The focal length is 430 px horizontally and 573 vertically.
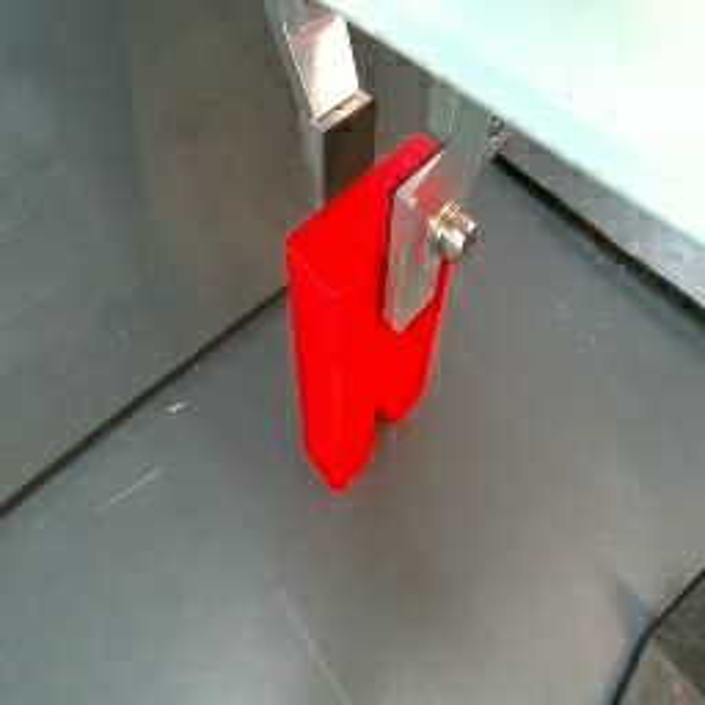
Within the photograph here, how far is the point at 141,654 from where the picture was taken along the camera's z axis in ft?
0.552

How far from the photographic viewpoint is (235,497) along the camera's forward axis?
198mm

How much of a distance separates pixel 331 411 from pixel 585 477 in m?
0.129

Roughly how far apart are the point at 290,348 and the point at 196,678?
123 millimetres

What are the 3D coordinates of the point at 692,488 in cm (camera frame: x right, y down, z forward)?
(16.8, 4.8, 20.7)

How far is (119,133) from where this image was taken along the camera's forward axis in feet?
0.647

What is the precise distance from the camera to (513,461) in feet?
0.690

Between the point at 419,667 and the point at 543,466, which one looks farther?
the point at 543,466

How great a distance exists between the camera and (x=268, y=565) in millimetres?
185

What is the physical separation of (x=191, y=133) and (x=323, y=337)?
12.2cm

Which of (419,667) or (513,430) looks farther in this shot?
(513,430)

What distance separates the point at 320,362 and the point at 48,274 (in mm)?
128

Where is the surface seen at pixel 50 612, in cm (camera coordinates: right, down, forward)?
(-11.9, 7.9, 17.4)

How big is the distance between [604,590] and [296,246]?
0.557ft

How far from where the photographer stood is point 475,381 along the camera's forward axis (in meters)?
0.230

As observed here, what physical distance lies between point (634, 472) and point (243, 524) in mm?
189

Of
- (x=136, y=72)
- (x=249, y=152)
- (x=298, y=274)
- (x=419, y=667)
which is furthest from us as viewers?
(x=249, y=152)

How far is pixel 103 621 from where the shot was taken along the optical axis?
17.3 centimetres

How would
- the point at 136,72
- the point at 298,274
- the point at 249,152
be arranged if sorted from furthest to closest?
the point at 249,152 > the point at 136,72 > the point at 298,274

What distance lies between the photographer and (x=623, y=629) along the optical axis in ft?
0.582

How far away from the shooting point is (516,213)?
0.292 meters

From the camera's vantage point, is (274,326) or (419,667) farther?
(274,326)

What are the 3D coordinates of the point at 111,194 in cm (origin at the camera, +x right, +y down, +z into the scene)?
(-10.7, -5.6, 19.7)
